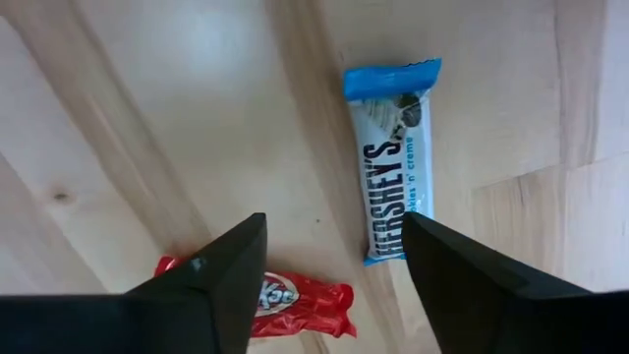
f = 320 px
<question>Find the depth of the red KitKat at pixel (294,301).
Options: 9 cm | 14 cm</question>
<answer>14 cm</answer>
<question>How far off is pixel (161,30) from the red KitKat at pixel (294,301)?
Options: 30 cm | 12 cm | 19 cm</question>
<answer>12 cm</answer>
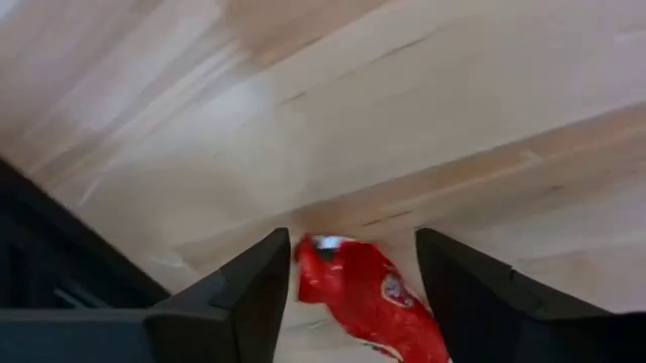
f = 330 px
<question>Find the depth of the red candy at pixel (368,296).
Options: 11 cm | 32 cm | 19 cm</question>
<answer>11 cm</answer>
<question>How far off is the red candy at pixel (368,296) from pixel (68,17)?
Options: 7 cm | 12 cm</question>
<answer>12 cm</answer>
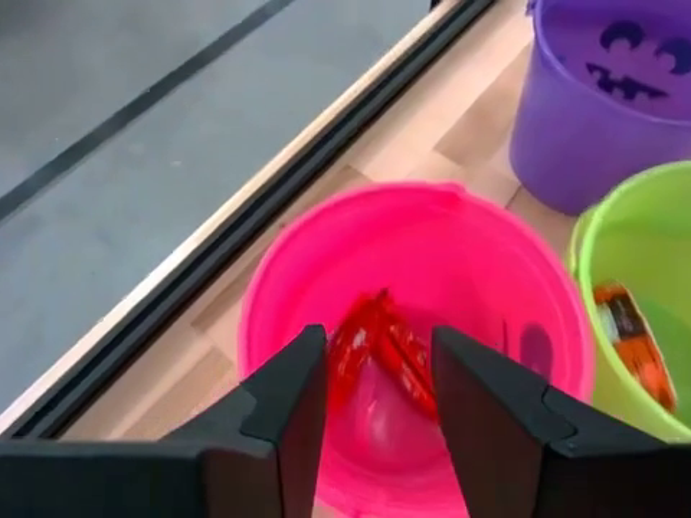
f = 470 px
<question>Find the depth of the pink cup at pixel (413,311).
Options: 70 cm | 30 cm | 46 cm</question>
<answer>30 cm</answer>
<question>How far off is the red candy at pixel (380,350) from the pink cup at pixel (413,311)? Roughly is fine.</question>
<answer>3 cm</answer>
